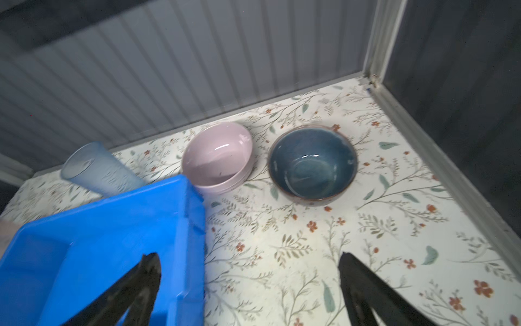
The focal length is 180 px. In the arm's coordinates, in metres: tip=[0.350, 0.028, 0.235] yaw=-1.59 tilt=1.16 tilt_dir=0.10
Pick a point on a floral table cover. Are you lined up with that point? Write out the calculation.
Floral table cover: at (275, 243)
Where the gripper would land if lowered vertically: (289, 296)
Error right in the image: about -0.014 m
Error up in the image: about 0.069 m
Image right, in the arm's axes = (cos(yaw), sin(yaw)) = (cos(-1.59), sin(-1.59)) = (-0.019, -1.000)
Image up, in the arm's axes = (-sin(yaw), cos(yaw)) = (1.000, -0.019)
Move = error right * image right + error up * image up = -0.014 * (-0.019, -1.000) + 0.069 * (1.000, -0.019) = (0.069, 0.013) m
Target = tip + move = (0.350, 0.028) + (0.069, 0.013) = (0.419, 0.041) m
Length of the move = sqrt(0.069^2 + 0.013^2) = 0.070 m
Lined up (within 0.02 m)? 0.070 >= 0.02, so no
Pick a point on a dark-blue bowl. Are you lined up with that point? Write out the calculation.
Dark-blue bowl: at (312, 159)
Where the gripper would land if lowered vertically: (289, 296)
Error right in the image: about 0.075 m
Error up in the image: about 0.207 m
Image right, in the arm's axes = (cos(yaw), sin(yaw)) = (cos(-1.59), sin(-1.59)) = (-0.019, -1.000)
Image up, in the arm's axes = (-sin(yaw), cos(yaw)) = (1.000, -0.019)
Move = error right * image right + error up * image up = 0.075 * (-0.019, -1.000) + 0.207 * (1.000, -0.019) = (0.206, -0.079) m
Target = tip + move = (0.350, 0.028) + (0.206, -0.079) = (0.556, -0.051) m
Length of the move = sqrt(0.206^2 + (-0.079)^2) = 0.221 m
Lined up (within 0.02 m)? 0.221 >= 0.02, so no
